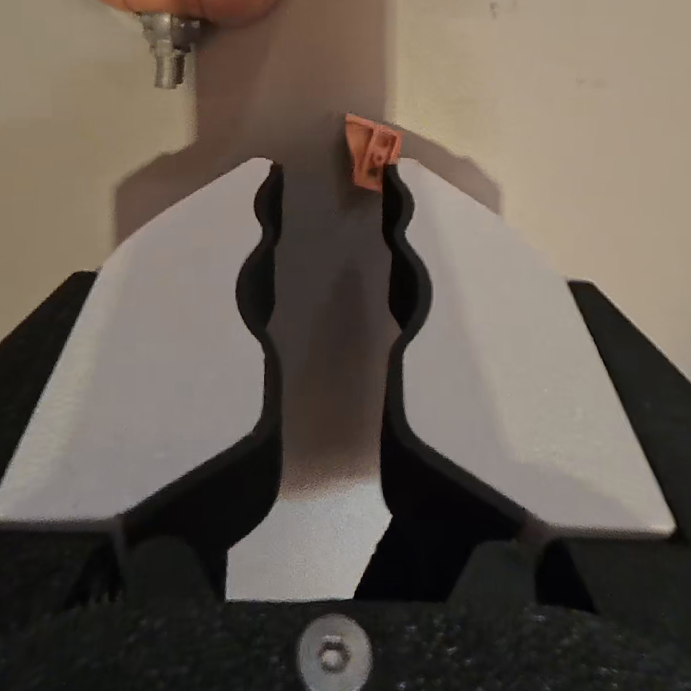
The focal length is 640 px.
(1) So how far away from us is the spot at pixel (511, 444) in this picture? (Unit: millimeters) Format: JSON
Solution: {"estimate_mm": 76}
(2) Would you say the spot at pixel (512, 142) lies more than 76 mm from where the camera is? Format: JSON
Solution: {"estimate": true}
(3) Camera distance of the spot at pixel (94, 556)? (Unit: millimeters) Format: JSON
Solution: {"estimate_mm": 66}
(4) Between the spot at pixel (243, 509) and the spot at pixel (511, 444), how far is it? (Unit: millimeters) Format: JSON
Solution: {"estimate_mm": 31}
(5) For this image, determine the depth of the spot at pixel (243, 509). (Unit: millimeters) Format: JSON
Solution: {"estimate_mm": 79}
